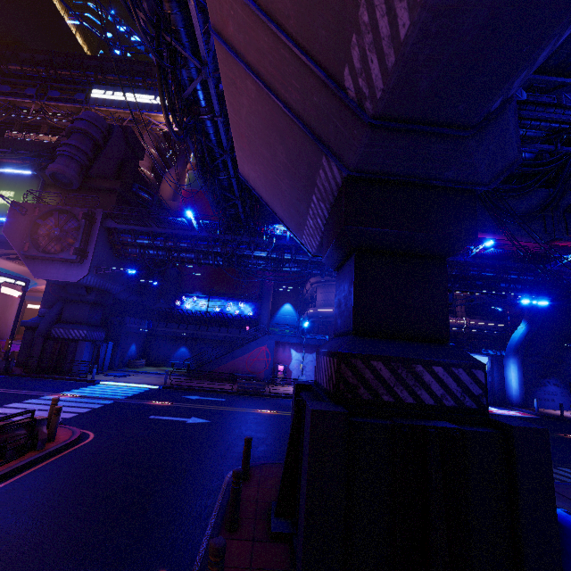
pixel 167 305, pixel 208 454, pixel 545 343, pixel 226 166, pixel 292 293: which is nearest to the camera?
pixel 208 454

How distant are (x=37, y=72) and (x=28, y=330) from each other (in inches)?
1931

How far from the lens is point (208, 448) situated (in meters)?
10.4

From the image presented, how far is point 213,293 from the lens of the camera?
43.2 m

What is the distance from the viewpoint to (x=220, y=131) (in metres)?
14.5

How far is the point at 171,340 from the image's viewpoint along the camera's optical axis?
34.6m

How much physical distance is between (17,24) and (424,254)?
351 feet

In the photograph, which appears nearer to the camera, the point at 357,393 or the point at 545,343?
the point at 357,393

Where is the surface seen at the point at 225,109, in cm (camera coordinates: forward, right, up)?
(1614, -340, 996)

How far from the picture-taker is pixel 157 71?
9477 millimetres

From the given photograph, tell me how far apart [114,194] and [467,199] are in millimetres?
32077

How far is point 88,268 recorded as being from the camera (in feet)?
73.1

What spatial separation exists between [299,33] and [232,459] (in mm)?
11378

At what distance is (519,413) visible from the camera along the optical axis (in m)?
24.3

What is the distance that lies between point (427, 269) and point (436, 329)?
1.34 metres

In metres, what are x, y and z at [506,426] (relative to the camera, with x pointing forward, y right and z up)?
(4.88, 3.77, -2.40)

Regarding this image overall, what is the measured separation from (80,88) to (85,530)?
6429cm

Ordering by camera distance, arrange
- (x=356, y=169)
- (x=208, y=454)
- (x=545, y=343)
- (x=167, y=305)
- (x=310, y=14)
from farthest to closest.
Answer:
(x=167, y=305) > (x=545, y=343) > (x=208, y=454) > (x=356, y=169) > (x=310, y=14)

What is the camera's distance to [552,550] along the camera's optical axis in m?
4.41

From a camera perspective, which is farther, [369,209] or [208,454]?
[208,454]

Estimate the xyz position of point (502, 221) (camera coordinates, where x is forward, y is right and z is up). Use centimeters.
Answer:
(971, 739, 217)

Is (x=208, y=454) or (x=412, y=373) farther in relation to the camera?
(x=208, y=454)

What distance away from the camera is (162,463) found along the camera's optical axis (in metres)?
8.87
